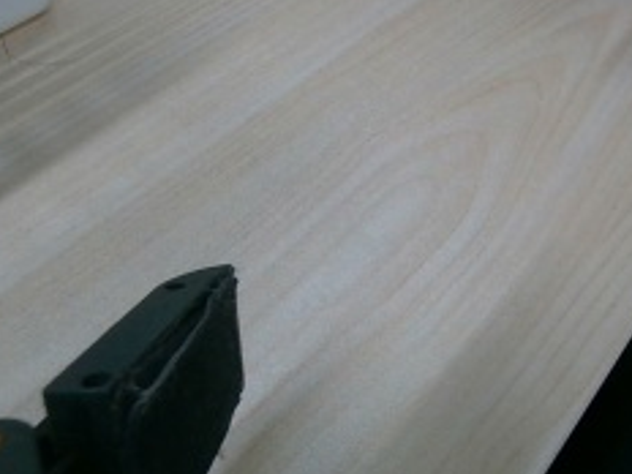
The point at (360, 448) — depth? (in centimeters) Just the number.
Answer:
11.7
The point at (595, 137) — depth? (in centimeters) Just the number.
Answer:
16.1
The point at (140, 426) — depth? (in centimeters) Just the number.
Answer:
6.9
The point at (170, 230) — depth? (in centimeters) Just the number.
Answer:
14.3
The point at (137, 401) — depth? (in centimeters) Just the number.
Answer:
7.0
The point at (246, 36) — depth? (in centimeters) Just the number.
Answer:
17.8
